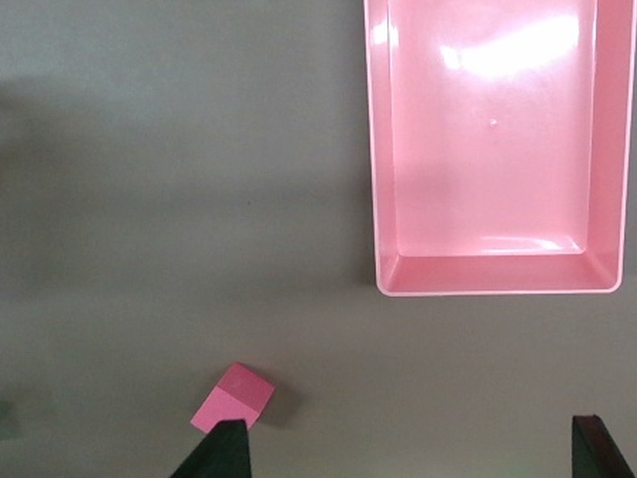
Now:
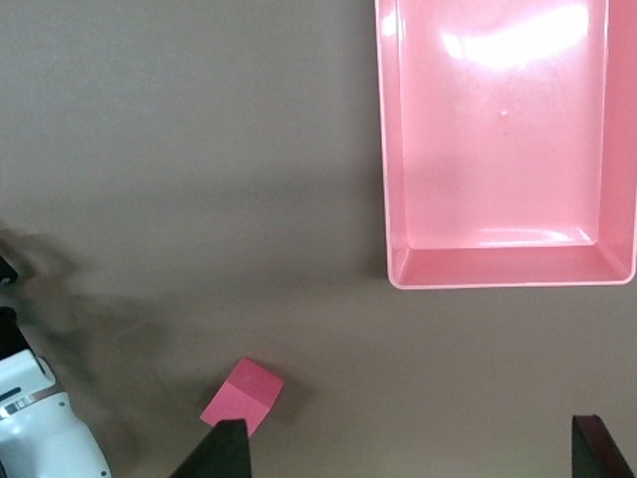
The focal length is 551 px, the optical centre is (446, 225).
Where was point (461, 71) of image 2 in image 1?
[451, 81]
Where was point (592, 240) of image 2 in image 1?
[580, 249]
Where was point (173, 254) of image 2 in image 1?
[166, 259]
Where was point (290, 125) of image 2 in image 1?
[282, 133]
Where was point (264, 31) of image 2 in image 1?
[258, 41]
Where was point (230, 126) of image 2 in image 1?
[223, 134]
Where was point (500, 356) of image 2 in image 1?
[489, 364]
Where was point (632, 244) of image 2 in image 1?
[618, 253]
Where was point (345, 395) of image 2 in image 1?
[335, 401]
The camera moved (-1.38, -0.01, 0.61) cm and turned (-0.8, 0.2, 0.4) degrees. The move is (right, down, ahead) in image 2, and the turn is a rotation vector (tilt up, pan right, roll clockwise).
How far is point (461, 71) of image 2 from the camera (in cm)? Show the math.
Match in image 1: (451, 81)
Lens distortion: small
With the camera's turn undone = (451, 81) rotated by (0.8, -0.2, -0.4) degrees = (448, 73)
Parallax in x = 448 - 461 = -13 px
Pixels from centre = 448 - 446 = 2 px
Depth = (focal length * move right - pixels from centre * move ahead) / parallax = (551 * (-1.38) - 2 * 0.61) / (-13) = (-760.38 - 1.22) / (-13) = -761.6 / (-13) = 58.6 cm
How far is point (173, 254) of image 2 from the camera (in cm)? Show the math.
Match in image 1: (166, 259)
Lens distortion: small
With the camera's turn undone = (166, 259) rotated by (0.8, -0.2, -0.4) degrees = (164, 253)
Parallax in x = 164 - 173 = -9 px, too small to triangulate
Depth by eye ~ 63.4 cm
